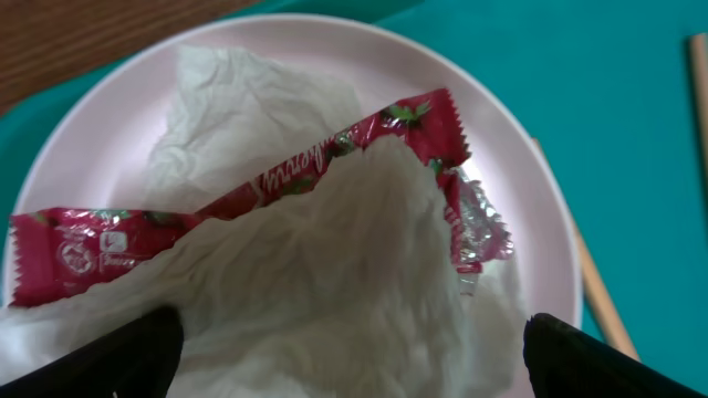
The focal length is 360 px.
Which way and how far, on each of its three axes, should the hand travel to reach the white napkin @ (257, 110)? Reply in plain English.

For the tool tip to get to the white napkin @ (257, 110), move it 3.2 cm to the left, 4.7 cm up and 4.9 cm forward.

